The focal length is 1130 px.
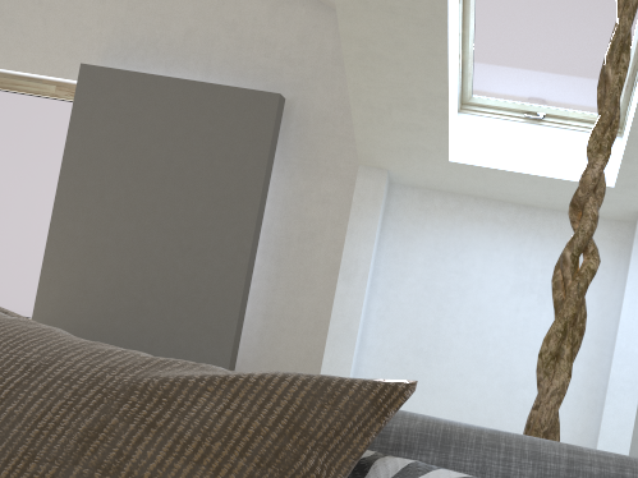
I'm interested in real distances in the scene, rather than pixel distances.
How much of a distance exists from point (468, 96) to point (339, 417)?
6.43m

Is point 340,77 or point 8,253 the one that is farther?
point 8,253

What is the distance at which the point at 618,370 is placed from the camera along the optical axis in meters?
7.21

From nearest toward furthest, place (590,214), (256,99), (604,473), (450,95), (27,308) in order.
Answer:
1. (604,473)
2. (590,214)
3. (450,95)
4. (256,99)
5. (27,308)

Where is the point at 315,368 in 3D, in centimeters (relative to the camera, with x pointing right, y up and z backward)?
(-3, -99, -860)

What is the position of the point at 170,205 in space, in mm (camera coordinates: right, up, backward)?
(-1119, 254, -8596)

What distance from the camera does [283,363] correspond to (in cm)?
865

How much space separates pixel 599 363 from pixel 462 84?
203cm

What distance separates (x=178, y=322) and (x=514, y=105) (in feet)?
9.88

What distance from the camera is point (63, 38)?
30.2 feet

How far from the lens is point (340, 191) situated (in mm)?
8679

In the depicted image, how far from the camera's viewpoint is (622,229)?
744cm

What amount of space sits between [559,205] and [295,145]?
225 cm

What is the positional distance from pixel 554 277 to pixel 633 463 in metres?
0.48

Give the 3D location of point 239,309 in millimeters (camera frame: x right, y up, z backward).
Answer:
(-588, -529, -8424)

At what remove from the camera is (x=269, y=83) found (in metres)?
8.86

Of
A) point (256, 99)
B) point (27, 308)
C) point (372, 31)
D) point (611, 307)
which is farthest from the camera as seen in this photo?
point (27, 308)

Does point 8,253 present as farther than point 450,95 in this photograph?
Yes

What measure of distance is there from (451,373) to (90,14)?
417cm

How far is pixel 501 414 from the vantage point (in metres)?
7.48

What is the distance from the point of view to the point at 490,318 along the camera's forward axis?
7.55 meters

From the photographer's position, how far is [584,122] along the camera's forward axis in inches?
282

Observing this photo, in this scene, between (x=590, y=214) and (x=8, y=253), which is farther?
(x=8, y=253)
